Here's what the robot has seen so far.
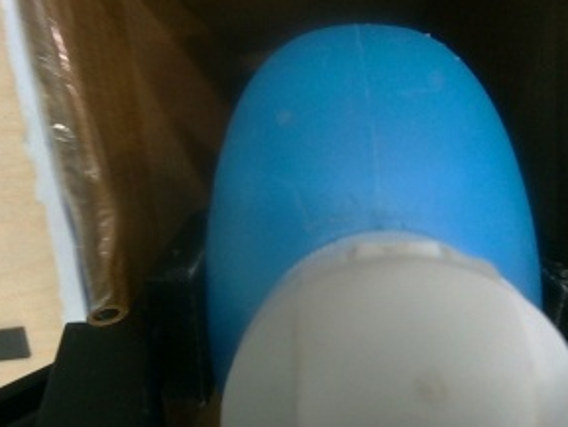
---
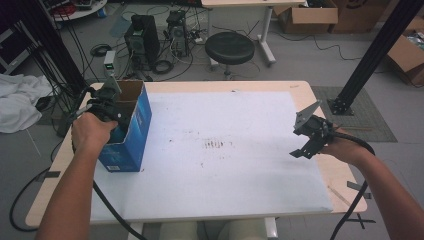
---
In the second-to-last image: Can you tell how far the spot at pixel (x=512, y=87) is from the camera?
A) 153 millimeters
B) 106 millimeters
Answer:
B
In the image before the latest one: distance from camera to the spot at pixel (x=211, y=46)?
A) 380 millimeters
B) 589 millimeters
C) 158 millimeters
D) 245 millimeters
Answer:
C
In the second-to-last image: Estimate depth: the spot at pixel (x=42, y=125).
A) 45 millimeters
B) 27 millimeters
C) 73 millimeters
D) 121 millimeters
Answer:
C
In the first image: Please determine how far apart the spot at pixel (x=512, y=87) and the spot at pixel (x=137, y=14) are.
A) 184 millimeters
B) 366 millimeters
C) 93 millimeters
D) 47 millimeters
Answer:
C
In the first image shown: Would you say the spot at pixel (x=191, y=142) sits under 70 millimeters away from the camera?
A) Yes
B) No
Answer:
B
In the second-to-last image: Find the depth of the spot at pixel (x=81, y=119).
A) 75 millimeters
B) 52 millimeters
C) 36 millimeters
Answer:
A
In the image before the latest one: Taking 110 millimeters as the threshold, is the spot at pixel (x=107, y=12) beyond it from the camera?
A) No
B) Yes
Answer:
A
